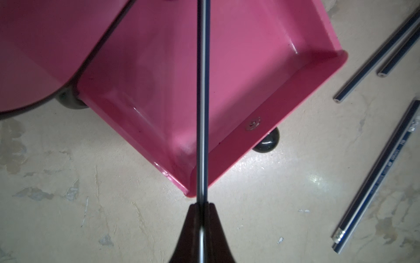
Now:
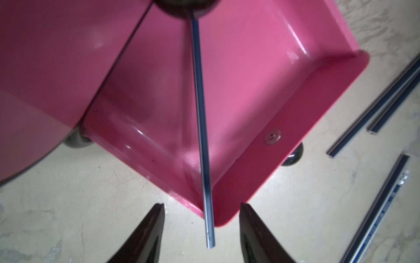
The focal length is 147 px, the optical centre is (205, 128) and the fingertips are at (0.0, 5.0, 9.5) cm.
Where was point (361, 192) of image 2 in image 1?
[369, 140]
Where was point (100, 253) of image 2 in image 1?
[113, 194]
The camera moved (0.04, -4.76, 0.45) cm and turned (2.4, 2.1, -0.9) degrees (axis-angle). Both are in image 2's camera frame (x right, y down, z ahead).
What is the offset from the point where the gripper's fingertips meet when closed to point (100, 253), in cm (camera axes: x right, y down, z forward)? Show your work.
Match in image 1: (113, 194)
Lens distortion: small
With the camera's turn undone = (113, 194) rotated by (-2.4, -2.1, 0.9) degrees = (102, 202)
Parallax in y = 202 - 253 = -51 px
Pixels from centre = 202 - 128 = 74 px
Depth = (focal length × move down - pixels from centre × move ahead) / parallax = (147 × (-4.76) - 74 × 0.45) / (-51) = (-699.72 - 33.3) / (-51) = -733.02 / (-51) = 14.4 cm
Right of the camera ≈ -10.3 cm
Down from the camera ≈ 11.4 cm
From the fingertips = (right, down, depth) - fingertips = (-10.3, 11.4, 14.4) - (0.0, 5.0, 9.5) = (-10.3, 6.4, 4.9) cm
Is that point where the fingertips would close? no
